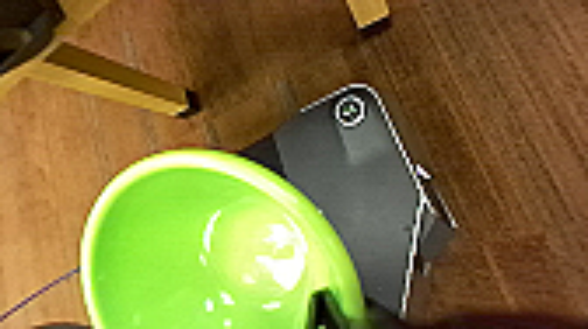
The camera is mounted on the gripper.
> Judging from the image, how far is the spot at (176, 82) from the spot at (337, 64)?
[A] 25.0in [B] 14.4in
[A]
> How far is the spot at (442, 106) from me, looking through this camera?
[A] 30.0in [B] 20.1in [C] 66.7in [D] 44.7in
[A]
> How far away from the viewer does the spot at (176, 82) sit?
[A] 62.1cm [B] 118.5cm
[B]
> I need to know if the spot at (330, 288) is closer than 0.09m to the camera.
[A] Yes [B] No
[B]
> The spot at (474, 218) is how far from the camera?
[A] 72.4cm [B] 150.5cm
[A]
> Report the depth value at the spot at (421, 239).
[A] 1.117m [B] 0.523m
[B]
